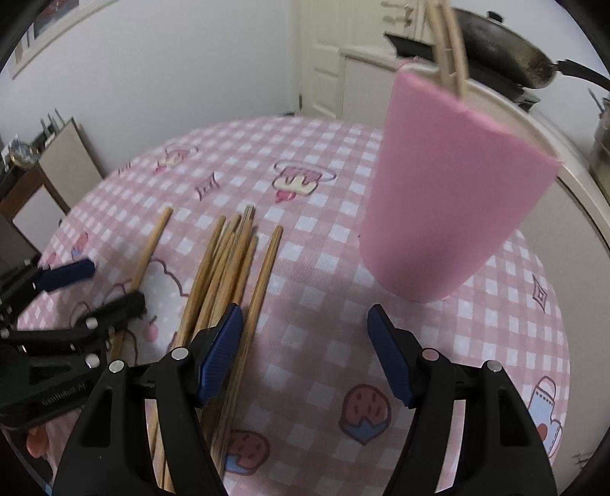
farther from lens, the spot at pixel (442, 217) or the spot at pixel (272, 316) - the spot at pixel (272, 316)
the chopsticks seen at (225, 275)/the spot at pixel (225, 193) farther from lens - the spot at pixel (225, 193)
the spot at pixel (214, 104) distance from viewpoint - 46.6 inches
